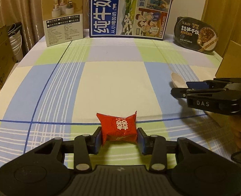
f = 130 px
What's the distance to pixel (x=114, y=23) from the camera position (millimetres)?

approx. 383 millimetres

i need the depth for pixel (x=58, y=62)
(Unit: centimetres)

approx. 29.1 centimetres

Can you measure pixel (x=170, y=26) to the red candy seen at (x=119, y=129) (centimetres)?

approx. 61.5 centimetres

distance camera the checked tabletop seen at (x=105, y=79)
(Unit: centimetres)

approx. 25.8 centimetres

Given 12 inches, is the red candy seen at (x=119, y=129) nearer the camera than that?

yes

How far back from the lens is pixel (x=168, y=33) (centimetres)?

approx. 53.6 centimetres

